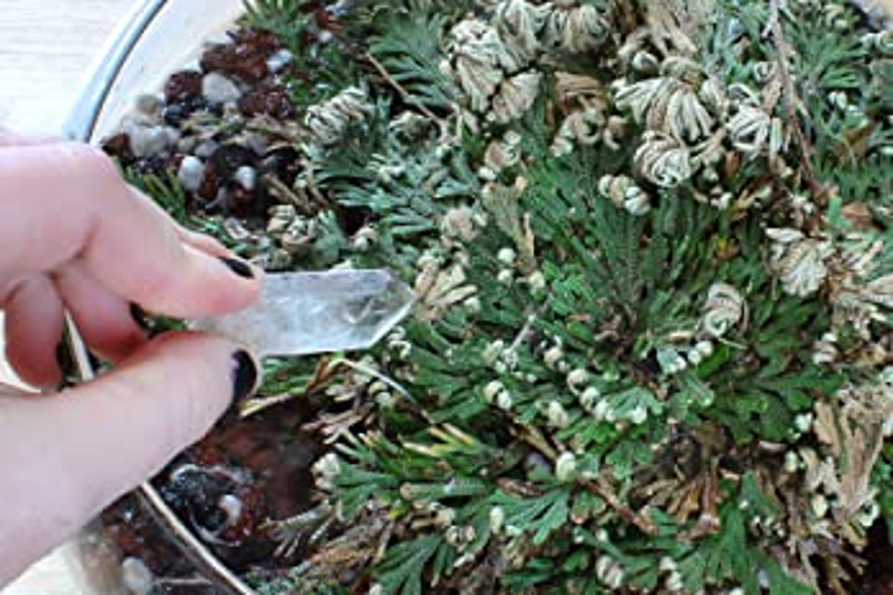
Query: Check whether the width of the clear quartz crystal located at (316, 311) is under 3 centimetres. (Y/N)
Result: Y
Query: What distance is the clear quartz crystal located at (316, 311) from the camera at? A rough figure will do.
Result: 50 centimetres
